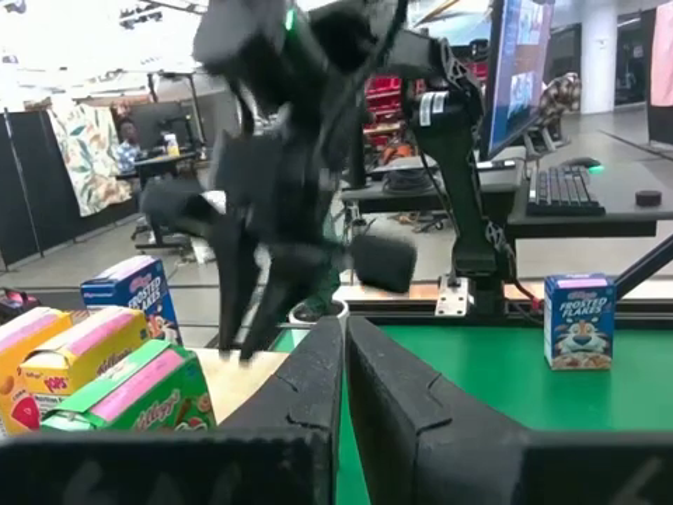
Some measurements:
lens-to-blue cereal box at (579, 303) distance - 23in.
the blue cereal box at (579, 303) major axis length - 5in.
